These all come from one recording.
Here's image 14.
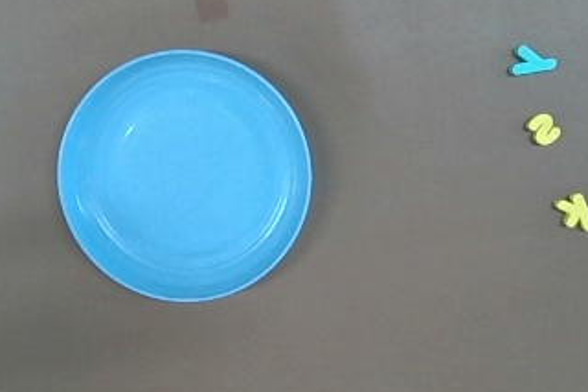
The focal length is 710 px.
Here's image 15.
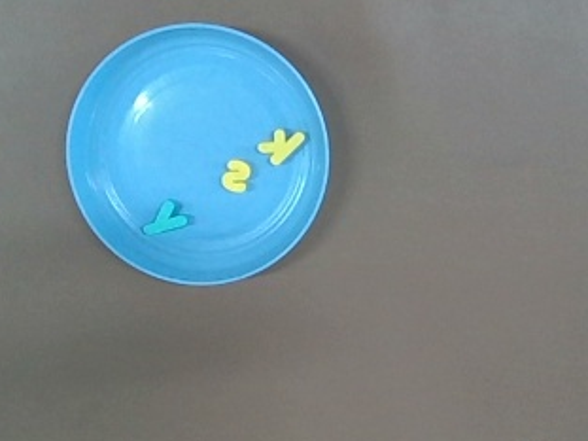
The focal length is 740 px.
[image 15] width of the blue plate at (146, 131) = 198 millimetres
